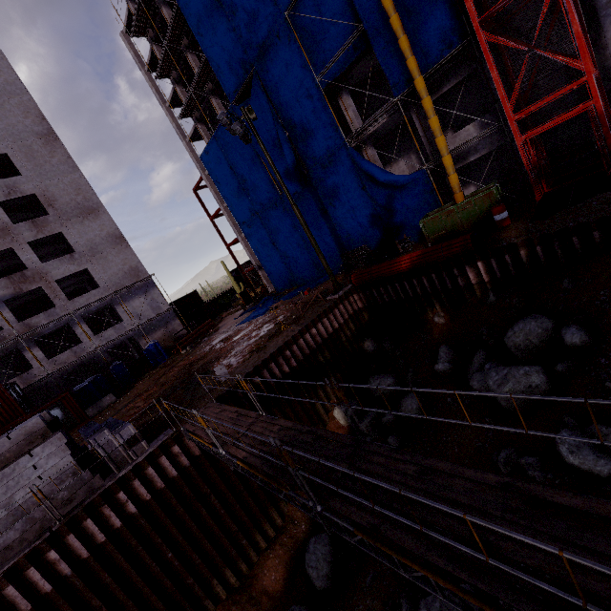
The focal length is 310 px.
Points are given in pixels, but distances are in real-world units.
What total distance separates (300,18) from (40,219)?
92.8 ft

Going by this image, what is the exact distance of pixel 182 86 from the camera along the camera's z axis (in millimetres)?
30938

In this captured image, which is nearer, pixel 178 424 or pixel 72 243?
pixel 178 424

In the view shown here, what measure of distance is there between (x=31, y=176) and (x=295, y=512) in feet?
120

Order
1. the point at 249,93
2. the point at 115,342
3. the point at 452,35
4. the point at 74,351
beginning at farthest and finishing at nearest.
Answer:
the point at 115,342, the point at 74,351, the point at 249,93, the point at 452,35

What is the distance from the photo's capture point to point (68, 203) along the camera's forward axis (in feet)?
99.4

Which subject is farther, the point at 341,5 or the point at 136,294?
the point at 136,294

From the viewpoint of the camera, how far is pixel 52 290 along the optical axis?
93.6 ft

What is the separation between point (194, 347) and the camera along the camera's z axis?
1132 inches

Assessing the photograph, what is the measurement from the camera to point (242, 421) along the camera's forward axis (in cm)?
911

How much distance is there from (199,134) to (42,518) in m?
36.0

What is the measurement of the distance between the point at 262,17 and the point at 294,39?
9.68ft

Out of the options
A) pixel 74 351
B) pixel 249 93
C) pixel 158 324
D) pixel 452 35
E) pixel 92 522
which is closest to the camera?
pixel 92 522

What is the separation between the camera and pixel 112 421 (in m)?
12.8

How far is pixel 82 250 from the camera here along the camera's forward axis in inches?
1196

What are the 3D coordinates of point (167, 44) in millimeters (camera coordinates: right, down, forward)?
(-11811, -22355, 26156)

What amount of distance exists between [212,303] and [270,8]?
33.3 meters

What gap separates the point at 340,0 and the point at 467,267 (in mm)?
16283

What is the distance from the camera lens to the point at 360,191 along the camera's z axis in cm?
2108

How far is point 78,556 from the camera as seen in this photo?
363 inches

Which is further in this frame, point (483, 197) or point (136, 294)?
point (136, 294)

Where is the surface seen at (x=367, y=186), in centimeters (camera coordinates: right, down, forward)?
(414, -799, 2053)

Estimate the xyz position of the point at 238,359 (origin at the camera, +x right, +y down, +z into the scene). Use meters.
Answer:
(-3.60, 2.89, 16.36)
